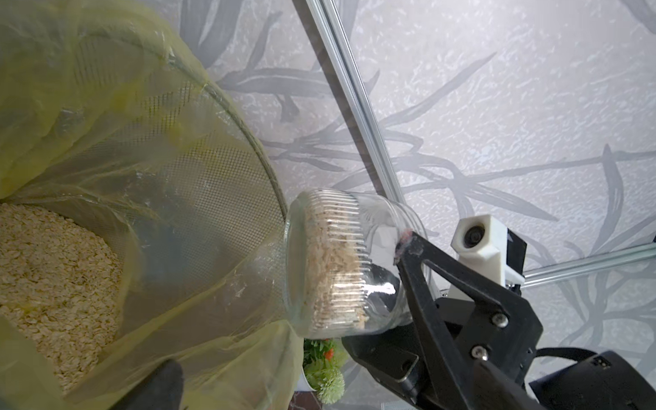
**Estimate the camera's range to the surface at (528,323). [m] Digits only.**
0.143

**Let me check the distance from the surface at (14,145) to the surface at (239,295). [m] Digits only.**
0.209

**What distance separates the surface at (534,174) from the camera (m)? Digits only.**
0.582

